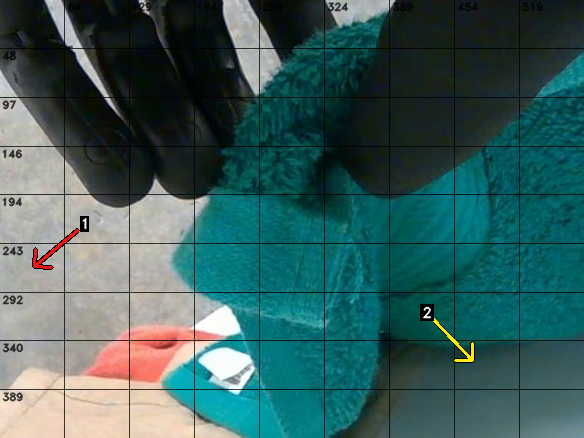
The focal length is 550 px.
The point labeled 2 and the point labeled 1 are 47 cm apart.
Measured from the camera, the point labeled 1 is 58 cm away.
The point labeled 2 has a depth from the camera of 31 cm.
